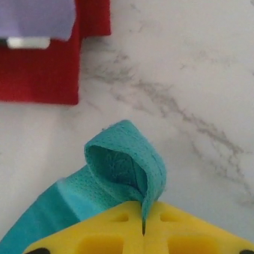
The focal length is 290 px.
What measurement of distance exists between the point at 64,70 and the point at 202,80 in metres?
0.091

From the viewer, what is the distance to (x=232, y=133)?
194 millimetres

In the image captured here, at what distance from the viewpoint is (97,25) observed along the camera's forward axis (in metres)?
0.177

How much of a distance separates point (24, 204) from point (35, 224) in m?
0.019

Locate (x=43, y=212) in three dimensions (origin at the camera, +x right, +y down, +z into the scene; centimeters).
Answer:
(-4.9, 5.1, 17.7)

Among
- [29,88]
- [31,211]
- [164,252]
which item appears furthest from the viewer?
[31,211]

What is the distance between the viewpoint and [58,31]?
0.123 metres

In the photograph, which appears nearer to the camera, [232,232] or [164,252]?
[164,252]

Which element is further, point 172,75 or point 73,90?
point 172,75

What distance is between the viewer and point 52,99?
0.541 feet

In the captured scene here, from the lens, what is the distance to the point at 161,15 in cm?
19.4

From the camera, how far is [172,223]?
77 mm

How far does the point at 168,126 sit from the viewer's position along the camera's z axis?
0.193 m

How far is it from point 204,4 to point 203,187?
123 mm

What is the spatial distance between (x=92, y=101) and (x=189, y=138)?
0.068m

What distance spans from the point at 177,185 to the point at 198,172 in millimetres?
17

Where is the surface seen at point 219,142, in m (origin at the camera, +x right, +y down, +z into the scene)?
(0.062, 0.011, 0.193)

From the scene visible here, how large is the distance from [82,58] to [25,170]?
0.081 meters

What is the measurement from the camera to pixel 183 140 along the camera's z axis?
193 mm

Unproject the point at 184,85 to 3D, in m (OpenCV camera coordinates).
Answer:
(0.038, -0.027, 0.194)

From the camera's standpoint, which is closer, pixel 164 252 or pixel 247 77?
pixel 164 252

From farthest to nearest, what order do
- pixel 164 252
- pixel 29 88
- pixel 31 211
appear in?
pixel 31 211 → pixel 29 88 → pixel 164 252

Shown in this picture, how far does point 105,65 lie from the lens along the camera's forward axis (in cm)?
19.3
